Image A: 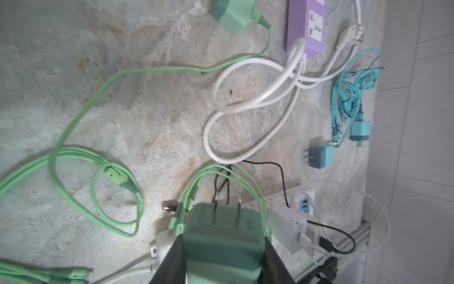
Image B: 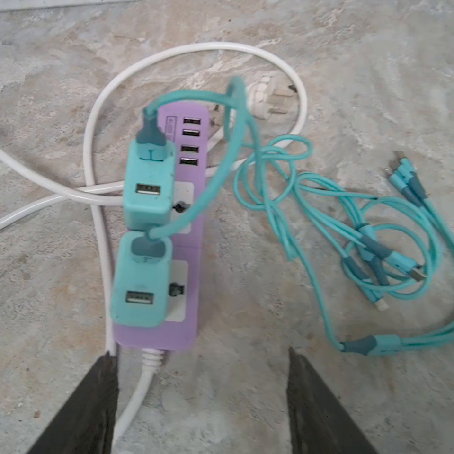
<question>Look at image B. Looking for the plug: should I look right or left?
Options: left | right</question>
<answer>left</answer>
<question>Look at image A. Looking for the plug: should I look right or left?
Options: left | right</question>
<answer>right</answer>
